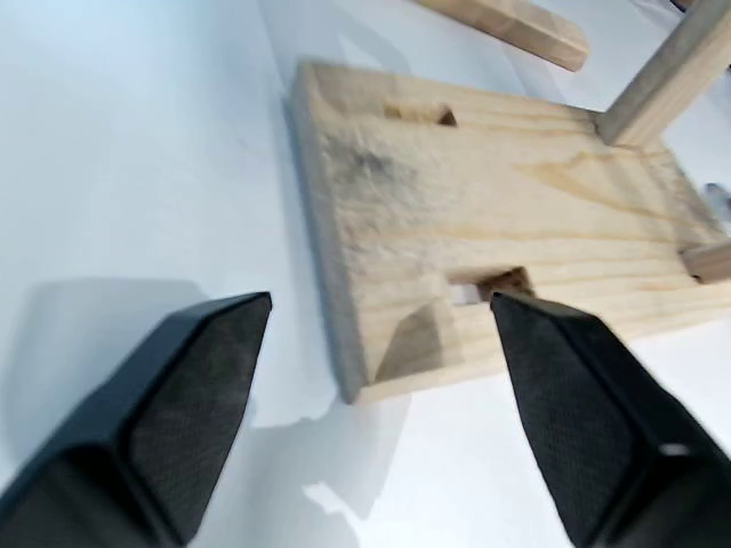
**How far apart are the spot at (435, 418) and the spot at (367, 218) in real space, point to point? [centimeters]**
7.1

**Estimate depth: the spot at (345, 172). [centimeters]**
12.1

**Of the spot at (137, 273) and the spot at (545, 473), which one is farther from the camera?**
spot at (137, 273)

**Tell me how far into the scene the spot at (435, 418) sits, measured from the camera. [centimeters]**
11.6

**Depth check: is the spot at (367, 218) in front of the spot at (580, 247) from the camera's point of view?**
yep

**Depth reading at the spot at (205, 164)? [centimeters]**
12.7

